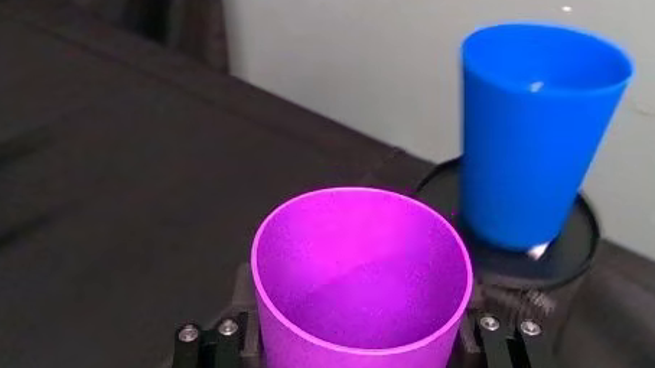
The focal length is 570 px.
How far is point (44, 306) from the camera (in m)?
0.335
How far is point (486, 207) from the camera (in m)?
0.237
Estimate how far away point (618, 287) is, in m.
0.341
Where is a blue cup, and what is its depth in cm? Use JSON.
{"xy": [535, 117], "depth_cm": 19.9}
